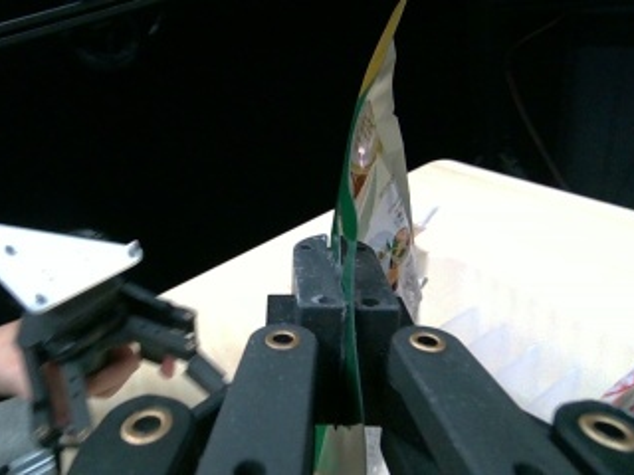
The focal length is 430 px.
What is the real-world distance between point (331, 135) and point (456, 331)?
2.985ft

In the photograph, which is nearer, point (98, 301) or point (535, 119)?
point (98, 301)

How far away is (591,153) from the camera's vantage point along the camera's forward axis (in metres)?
1.303

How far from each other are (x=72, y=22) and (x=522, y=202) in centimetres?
84.3

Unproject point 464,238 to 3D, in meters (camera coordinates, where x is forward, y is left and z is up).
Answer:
(0.502, -0.166, -0.001)

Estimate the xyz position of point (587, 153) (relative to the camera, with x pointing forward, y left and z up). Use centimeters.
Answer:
(131.2, -78.9, 24.7)

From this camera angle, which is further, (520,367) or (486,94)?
(486,94)

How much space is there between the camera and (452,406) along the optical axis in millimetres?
56

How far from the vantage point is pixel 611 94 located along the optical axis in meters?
1.202

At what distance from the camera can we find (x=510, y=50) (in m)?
1.330

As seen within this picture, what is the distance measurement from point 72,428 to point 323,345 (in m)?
0.220

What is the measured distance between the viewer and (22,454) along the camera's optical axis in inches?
44.42

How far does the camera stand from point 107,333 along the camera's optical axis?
0.268 metres

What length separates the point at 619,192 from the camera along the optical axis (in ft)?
4.260

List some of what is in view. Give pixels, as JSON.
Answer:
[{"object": "foil", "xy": [375, 149]}]

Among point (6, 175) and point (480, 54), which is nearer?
point (6, 175)

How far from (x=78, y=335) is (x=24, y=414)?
1341 millimetres

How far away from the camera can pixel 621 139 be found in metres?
1.234
